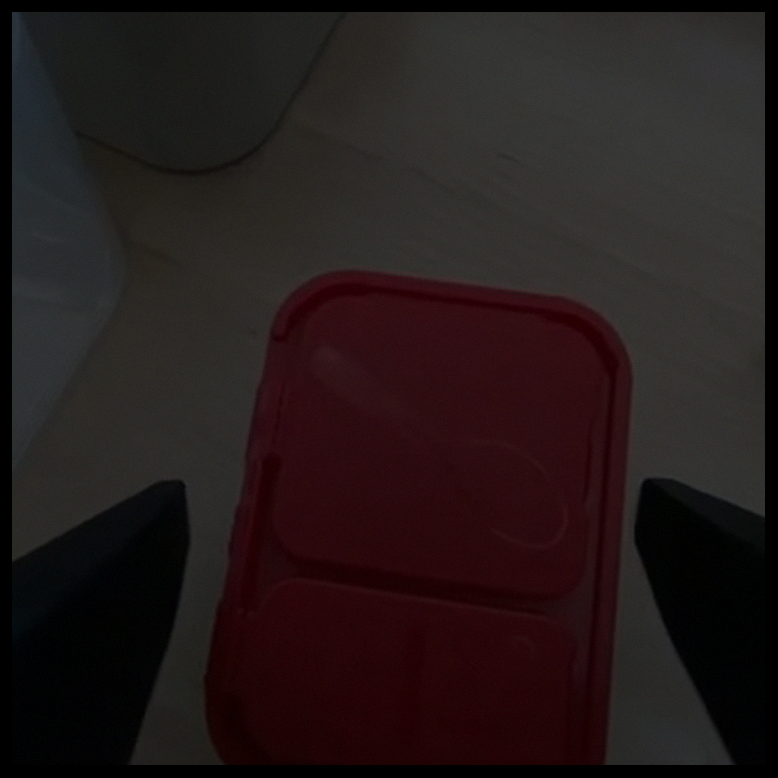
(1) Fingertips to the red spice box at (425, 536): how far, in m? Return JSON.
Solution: {"value_m": 0.019}
